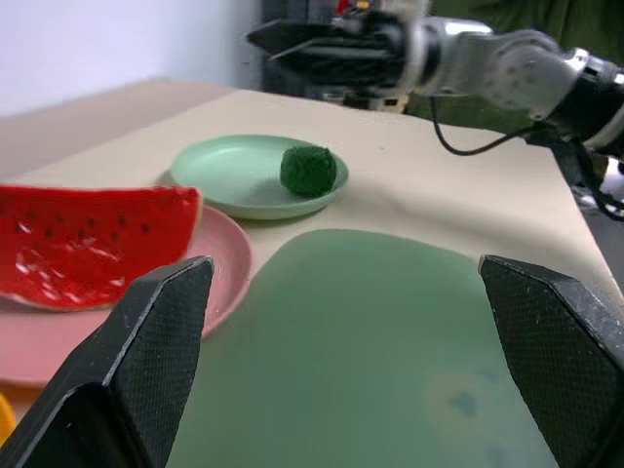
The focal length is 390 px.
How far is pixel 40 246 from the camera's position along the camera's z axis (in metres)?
0.252

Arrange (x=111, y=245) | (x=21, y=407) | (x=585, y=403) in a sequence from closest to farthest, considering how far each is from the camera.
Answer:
(x=585, y=403) → (x=21, y=407) → (x=111, y=245)

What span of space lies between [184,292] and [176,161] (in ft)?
1.309

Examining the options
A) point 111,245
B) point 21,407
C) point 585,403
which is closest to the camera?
point 585,403

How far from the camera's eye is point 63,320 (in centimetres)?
25.2

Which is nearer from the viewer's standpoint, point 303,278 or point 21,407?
point 21,407

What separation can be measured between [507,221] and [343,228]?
0.181 meters

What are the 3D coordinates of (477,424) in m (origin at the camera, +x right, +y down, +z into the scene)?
(0.090, 0.103, 0.207)

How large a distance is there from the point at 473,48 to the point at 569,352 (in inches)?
11.99

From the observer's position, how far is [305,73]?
0.938ft

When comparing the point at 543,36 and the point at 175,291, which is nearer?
the point at 175,291

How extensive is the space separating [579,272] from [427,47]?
235 mm

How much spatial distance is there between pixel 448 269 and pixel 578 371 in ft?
0.877

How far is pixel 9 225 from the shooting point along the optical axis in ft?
0.801

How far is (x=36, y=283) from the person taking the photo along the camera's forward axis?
0.253 meters

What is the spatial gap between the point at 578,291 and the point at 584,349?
0.012 meters

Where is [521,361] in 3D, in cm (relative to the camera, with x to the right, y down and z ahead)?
(4.5, 2.7, 8.2)

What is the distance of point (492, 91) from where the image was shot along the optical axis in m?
0.314

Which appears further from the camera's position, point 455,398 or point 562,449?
point 455,398

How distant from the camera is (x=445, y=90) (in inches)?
12.84

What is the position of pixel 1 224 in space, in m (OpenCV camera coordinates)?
(-0.199, -0.007, 0.243)

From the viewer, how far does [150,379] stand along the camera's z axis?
0.216ft

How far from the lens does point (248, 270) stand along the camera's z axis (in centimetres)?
28.1
